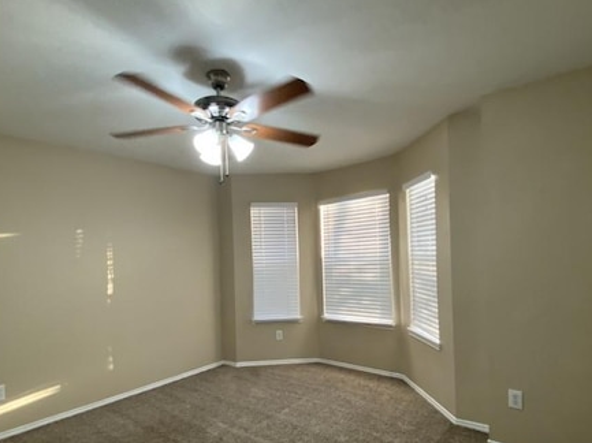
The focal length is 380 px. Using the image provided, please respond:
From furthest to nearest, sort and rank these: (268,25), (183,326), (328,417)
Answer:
(183,326), (328,417), (268,25)

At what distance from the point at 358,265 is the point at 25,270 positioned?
326 cm

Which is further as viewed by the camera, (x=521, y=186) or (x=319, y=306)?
(x=319, y=306)

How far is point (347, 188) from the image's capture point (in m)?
4.50

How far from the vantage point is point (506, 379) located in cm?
247

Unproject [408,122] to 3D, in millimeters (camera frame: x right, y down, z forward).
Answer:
(893, -774, 3148)

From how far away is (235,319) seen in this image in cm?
458

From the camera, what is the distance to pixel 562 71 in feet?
7.76

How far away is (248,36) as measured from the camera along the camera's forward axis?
1845mm

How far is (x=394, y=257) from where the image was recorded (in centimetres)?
407

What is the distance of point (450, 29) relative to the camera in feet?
6.14

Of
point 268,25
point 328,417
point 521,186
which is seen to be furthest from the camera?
point 328,417

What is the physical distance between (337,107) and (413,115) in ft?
2.15

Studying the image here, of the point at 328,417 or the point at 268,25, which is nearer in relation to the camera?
the point at 268,25

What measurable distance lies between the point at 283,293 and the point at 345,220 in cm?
118

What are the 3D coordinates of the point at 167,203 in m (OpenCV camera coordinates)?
(-1.45, -0.19, 4.25)

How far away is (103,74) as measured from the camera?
2.16 metres

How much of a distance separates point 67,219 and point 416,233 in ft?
10.7

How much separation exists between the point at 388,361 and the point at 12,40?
4033 millimetres

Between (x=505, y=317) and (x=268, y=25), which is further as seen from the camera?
(x=505, y=317)

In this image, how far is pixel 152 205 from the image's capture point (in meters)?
4.10

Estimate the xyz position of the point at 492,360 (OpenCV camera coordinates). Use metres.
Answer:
(1.35, 0.96, 2.55)

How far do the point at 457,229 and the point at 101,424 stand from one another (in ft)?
11.0
